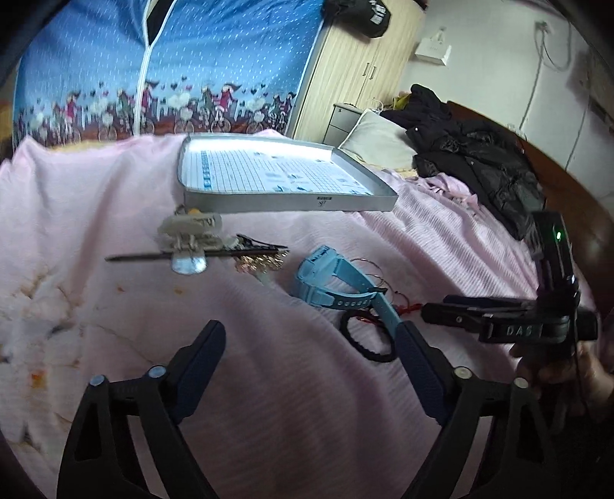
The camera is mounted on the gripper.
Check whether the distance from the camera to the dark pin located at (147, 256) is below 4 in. No
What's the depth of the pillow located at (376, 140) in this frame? Around 33.2 in
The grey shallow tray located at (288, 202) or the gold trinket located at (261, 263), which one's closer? The gold trinket
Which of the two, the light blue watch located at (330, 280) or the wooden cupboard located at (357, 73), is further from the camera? The wooden cupboard
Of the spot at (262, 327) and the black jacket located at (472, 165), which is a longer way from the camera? The black jacket located at (472, 165)
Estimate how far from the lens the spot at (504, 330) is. Around 4.4 in
